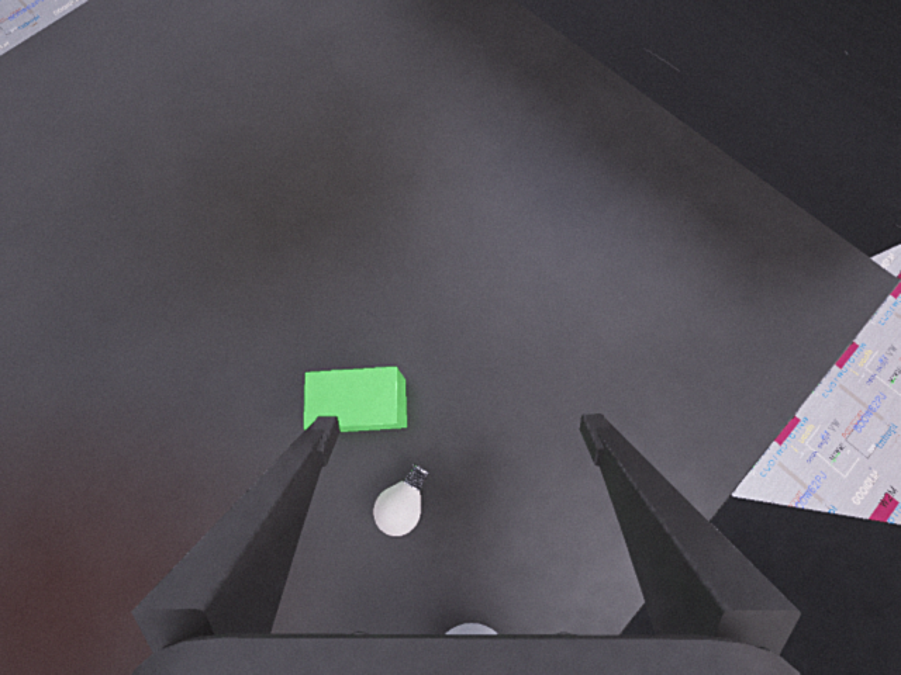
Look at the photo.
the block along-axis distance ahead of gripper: 4 inches
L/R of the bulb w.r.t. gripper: left
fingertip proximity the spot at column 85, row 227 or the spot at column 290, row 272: the spot at column 290, row 272
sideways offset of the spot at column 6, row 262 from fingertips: left: 15 inches
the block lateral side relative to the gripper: left
